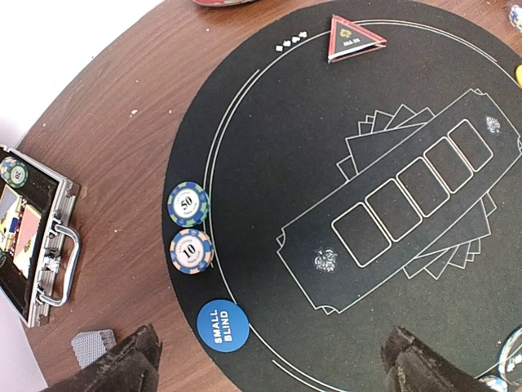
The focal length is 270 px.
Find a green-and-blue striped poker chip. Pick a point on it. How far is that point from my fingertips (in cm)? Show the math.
Where the fingertips would meet: at (270, 346), depth ≈ 9.3 cm
Green-and-blue striped poker chip: at (188, 203), depth ≈ 24.1 cm
Forward = object depth − fingertip depth = 24.1 − 9.3 = 14.8 cm
Right of the fingertips ≈ -7.3 cm
Down from the fingertips ≈ -5.3 cm
Total distance = √(forward² + right² + down²) = √(14.8² + (-7.3)² + (-5.3)²) = 17.3 cm
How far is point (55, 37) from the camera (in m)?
0.283
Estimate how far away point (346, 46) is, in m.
0.245
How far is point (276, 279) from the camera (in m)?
0.224
